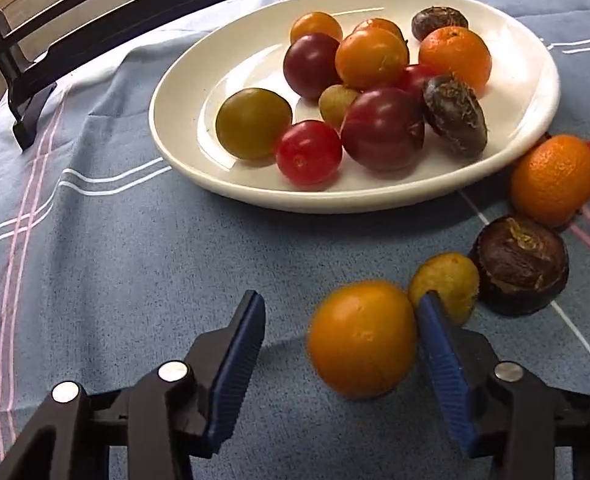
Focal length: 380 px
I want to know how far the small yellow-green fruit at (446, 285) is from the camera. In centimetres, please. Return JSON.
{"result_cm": 12.0}
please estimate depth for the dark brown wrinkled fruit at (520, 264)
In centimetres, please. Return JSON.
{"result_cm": 11.7}
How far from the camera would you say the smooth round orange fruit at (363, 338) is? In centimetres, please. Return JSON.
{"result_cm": 10.5}
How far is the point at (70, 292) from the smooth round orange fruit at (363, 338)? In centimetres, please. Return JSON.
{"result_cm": 14.9}
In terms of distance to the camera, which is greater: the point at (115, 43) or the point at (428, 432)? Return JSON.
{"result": "point at (115, 43)"}
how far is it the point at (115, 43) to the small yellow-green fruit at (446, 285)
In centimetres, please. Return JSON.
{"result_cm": 40.9}
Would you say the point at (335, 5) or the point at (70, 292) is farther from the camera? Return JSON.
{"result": "point at (335, 5)"}
